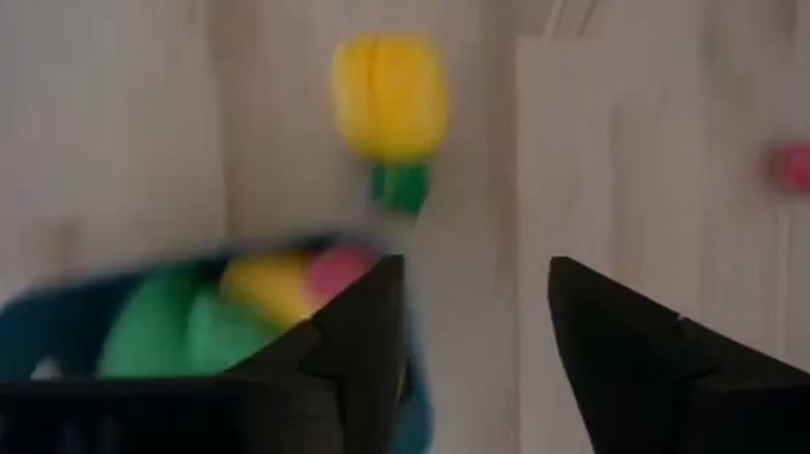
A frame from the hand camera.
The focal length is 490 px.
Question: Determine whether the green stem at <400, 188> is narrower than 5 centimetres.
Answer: yes

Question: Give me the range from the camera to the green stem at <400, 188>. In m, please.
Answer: 0.213 metres

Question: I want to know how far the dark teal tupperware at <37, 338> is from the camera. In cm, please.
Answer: 18.5 centimetres

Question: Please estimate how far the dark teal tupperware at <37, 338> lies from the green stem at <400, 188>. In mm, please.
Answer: 151 millimetres

